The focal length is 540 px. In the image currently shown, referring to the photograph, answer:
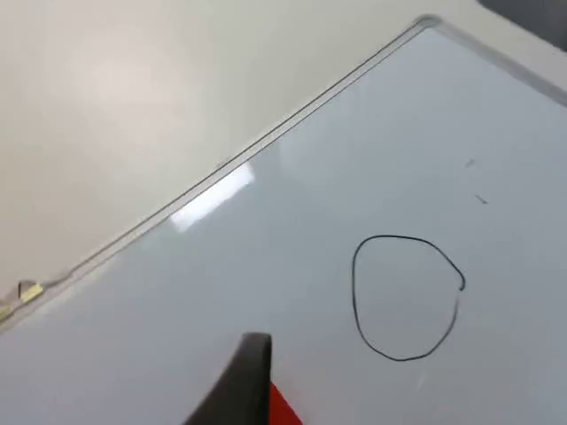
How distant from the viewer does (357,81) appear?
1.848 ft

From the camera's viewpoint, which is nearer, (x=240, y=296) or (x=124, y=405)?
(x=124, y=405)

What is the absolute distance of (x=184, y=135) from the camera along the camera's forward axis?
555 mm

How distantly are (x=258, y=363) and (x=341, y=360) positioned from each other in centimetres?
32.8

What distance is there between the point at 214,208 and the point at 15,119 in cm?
26.1

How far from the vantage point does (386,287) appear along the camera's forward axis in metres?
0.441

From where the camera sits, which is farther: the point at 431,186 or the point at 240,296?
the point at 431,186

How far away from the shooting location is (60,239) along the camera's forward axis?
502mm

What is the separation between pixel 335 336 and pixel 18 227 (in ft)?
1.034

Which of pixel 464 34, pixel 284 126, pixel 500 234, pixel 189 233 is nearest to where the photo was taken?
pixel 500 234

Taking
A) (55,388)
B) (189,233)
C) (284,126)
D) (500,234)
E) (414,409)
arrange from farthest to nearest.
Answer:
(284,126) > (189,233) > (500,234) > (55,388) > (414,409)

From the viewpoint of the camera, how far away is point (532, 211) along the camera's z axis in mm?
465

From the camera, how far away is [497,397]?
1.293 feet

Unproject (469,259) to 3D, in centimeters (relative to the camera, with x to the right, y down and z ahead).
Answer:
(15.3, 2.6, 44.7)

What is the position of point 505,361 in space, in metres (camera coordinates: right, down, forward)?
(0.166, 0.100, 0.405)

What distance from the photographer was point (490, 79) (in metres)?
0.546

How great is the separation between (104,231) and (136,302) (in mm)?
86

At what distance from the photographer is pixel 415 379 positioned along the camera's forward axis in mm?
404

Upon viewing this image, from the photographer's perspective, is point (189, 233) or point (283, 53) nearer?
point (189, 233)

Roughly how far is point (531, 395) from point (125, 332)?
314 millimetres

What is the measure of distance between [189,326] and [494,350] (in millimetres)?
238

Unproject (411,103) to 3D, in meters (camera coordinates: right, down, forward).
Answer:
(0.128, -0.124, 0.539)

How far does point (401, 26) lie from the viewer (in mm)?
605
